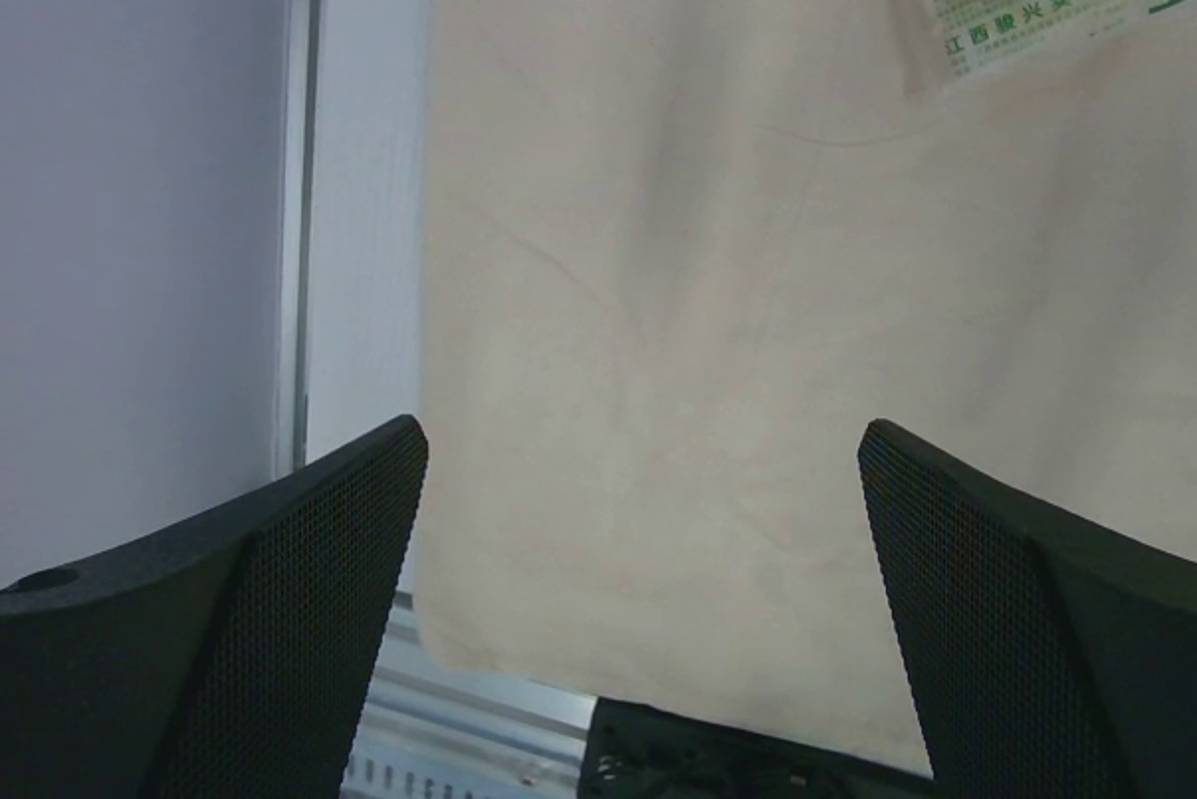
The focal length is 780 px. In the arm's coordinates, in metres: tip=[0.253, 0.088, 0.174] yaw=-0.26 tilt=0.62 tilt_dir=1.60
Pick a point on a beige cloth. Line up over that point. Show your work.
Beige cloth: pixel (716, 248)
Going straight down, the gripper lands at: (727, 272)
Gap right in the image ≈ -0.005 m
Gap up in the image ≈ 0.009 m
Image right, in the arm's axes = (cos(yaw), sin(yaw)) = (cos(-0.26), sin(-0.26)) = (0.966, -0.257)
Image up, in the arm's axes = (-sin(yaw), cos(yaw)) = (0.257, 0.966)
Move = gap right × image right + gap up × image up = -0.005 × (0.966, -0.257) + 0.009 × (0.257, 0.966) = (-0.003, 0.010) m
Target = tip + move = (0.253, 0.088) + (-0.003, 0.010) = (0.250, 0.098) m
Distance to move = √((-0.003)² + 0.010²) = 0.010 m
Already lined up (within 0.02 m)? 0.010 < 0.02, so yes
